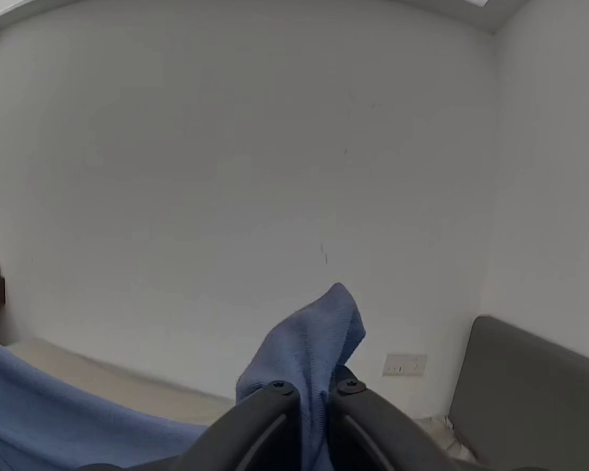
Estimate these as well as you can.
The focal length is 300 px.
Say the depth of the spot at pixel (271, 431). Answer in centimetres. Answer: Around 6.9 cm.
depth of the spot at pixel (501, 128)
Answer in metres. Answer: Approximately 1.053 m.
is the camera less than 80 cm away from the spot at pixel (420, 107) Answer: No
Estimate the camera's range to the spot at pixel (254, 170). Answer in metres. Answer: The camera is 1.100 m from the spot at pixel (254, 170).
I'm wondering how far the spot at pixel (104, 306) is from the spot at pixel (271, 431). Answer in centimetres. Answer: 134.2 cm
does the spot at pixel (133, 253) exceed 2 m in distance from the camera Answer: No
